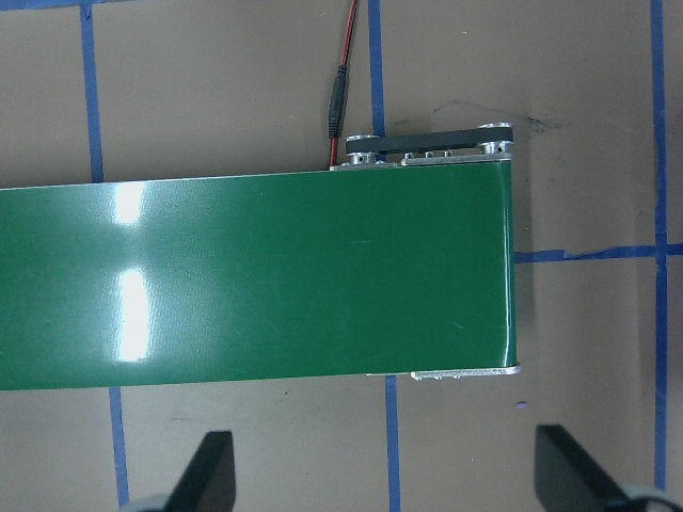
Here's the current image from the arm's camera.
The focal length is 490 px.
**Question:** which of the point at (458, 261) and the point at (126, 121) does the camera see from farther away
**Answer:** the point at (126, 121)

**Question:** which of the point at (347, 497) and the point at (402, 291) does the camera see from farther away
**Answer:** the point at (347, 497)

**Question:** which of the point at (610, 351) and the point at (169, 214) does the camera see from farther away
**Answer:** the point at (610, 351)

**Question:** Estimate how far from the lens the point at (395, 61) is.
**Answer:** 41.5 cm

**Question:** Find the distance between the point at (347, 497) and the point at (610, 351).
**Answer:** 26.6 cm

**Question:** Kindly provide the distance between the point at (395, 61) and the point at (458, 261).
**Answer:** 18.0 cm

**Question:** Kindly provide the distance between the point at (402, 291) and the point at (169, 214).
**Answer:** 18.1 cm

